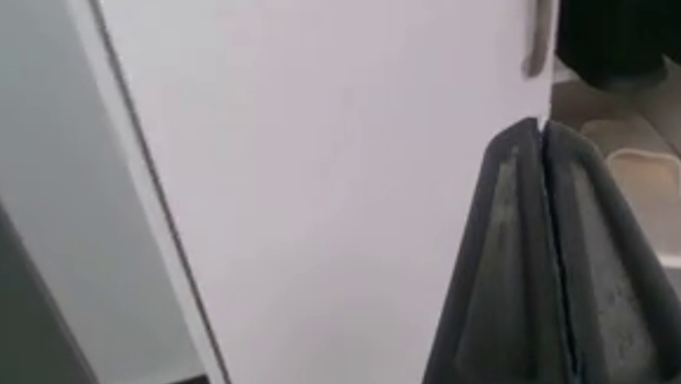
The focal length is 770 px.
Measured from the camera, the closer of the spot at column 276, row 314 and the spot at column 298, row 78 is the spot at column 298, row 78.
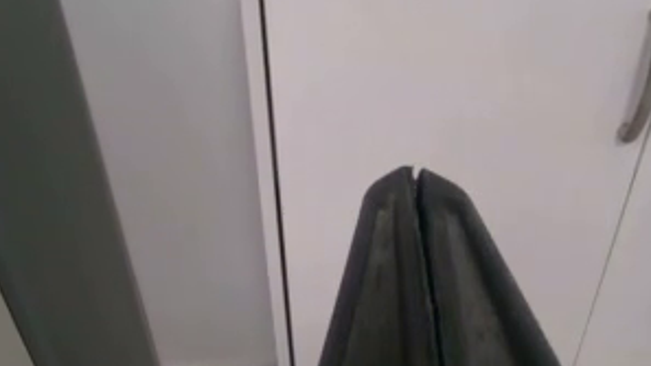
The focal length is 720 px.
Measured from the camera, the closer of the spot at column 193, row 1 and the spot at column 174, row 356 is the spot at column 193, row 1.
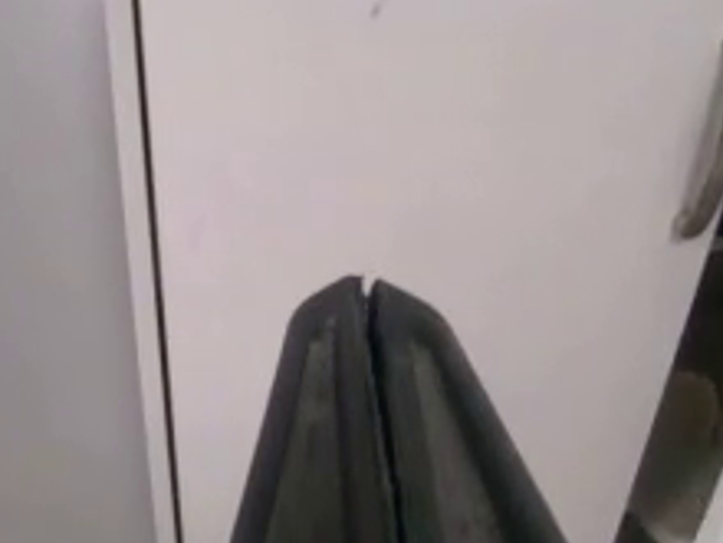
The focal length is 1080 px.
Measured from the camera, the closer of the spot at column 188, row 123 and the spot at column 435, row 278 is the spot at column 188, row 123.
